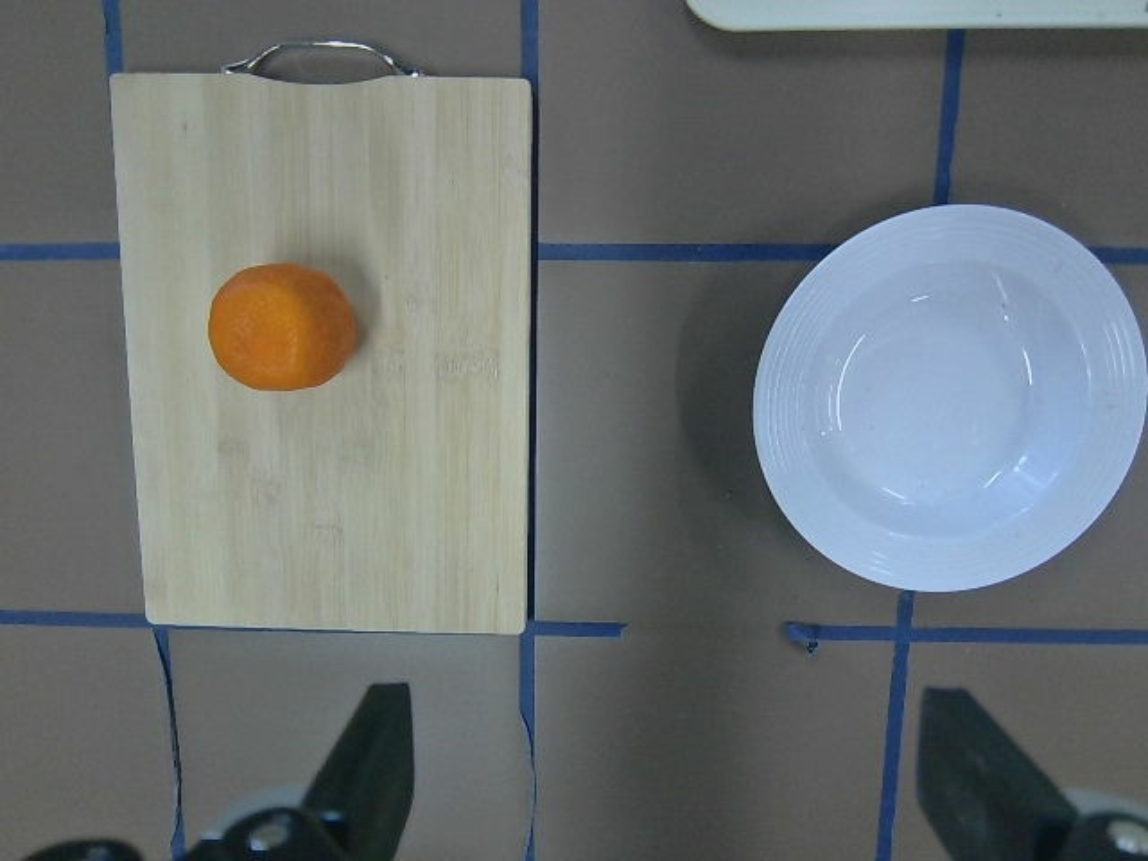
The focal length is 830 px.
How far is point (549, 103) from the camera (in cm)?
47.7
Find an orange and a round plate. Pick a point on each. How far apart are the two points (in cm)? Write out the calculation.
Orange: at (280, 323), depth ≈ 43.0 cm
Round plate: at (951, 390), depth ≈ 49.5 cm
Difference across the image ≈ 37.7 cm
Depth difference = 49.5 − 43.0 = 6.5 cm
Distance = √(difference across the image² + depth difference²) = √(37.7² + 6.5²) = 38.3 cm
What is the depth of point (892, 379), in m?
0.49
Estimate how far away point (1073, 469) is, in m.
0.48
